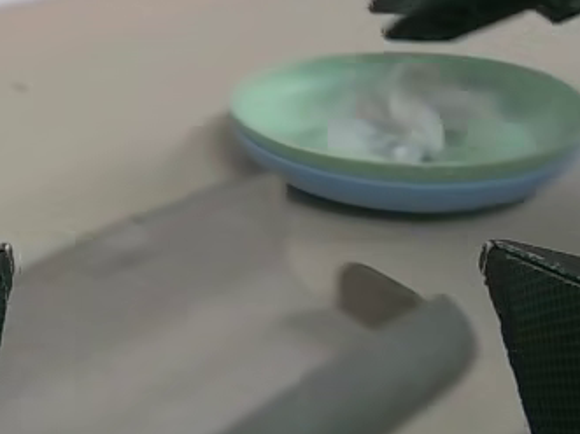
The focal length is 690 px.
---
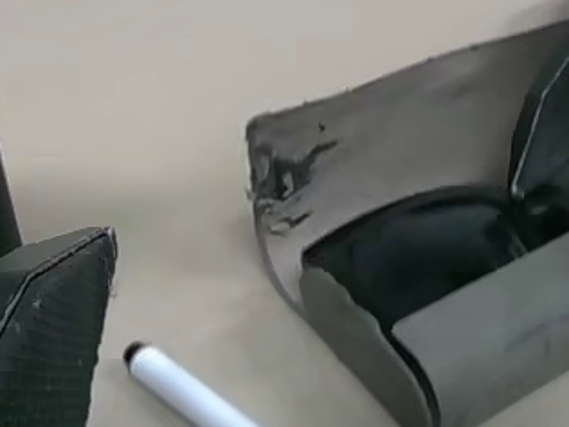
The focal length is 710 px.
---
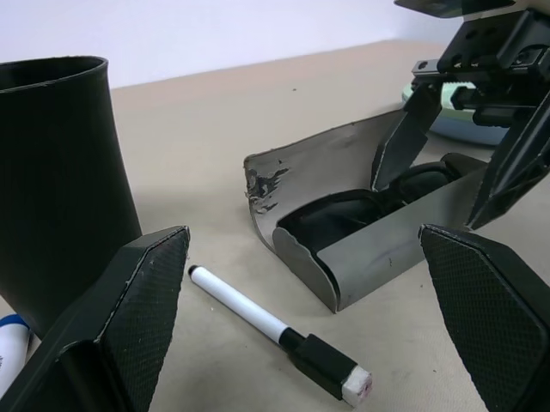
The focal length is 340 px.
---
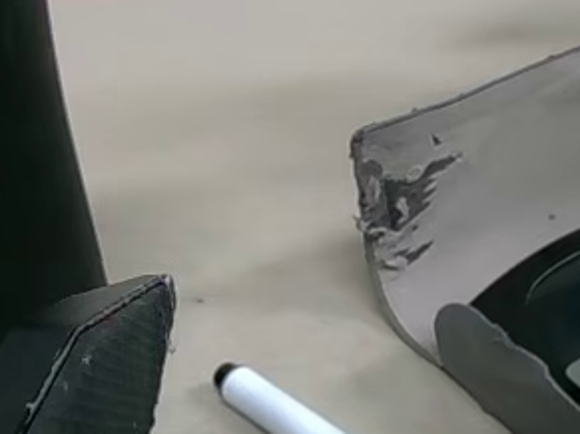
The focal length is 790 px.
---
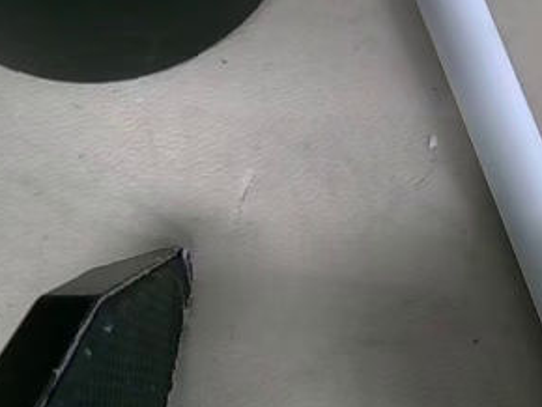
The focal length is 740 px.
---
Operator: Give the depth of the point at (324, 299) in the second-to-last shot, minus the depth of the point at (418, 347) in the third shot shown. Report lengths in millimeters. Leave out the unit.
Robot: 76
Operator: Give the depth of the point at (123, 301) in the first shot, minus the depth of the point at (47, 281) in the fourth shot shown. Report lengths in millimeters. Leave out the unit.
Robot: 93
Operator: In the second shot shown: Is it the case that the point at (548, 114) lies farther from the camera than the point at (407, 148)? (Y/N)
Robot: N
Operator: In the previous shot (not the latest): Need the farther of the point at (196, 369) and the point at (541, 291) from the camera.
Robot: point at (196, 369)
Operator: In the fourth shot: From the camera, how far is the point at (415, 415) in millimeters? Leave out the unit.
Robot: 181
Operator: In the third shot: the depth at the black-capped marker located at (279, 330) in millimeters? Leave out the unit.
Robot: 151
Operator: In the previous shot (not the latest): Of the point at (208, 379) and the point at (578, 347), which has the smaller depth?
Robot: point at (578, 347)
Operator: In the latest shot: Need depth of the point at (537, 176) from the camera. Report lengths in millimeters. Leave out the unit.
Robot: 98
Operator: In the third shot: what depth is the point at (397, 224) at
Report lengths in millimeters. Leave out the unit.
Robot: 176
